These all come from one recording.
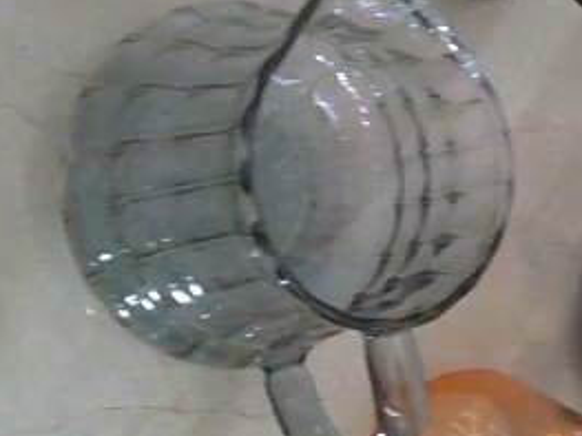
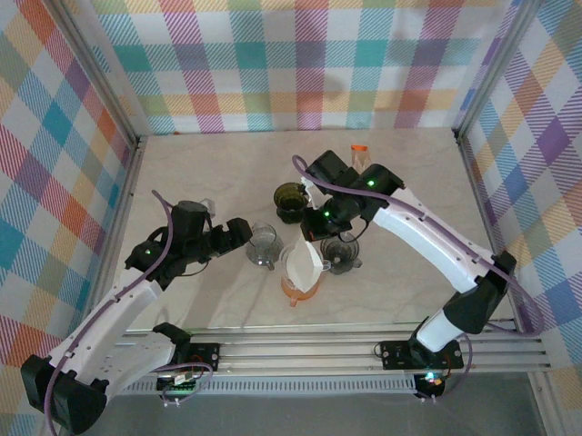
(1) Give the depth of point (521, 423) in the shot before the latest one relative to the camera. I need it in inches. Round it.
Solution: 12 inches
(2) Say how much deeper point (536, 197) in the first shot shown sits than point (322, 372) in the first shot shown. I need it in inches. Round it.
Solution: 2 inches
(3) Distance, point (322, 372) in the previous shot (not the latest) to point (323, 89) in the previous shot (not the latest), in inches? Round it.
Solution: 4 inches
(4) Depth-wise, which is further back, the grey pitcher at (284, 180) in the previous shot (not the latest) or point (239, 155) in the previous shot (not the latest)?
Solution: the grey pitcher at (284, 180) in the previous shot (not the latest)
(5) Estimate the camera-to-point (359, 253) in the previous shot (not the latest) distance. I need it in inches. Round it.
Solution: 12 inches
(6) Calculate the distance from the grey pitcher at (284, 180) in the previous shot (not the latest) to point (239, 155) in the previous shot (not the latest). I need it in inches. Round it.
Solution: 4 inches
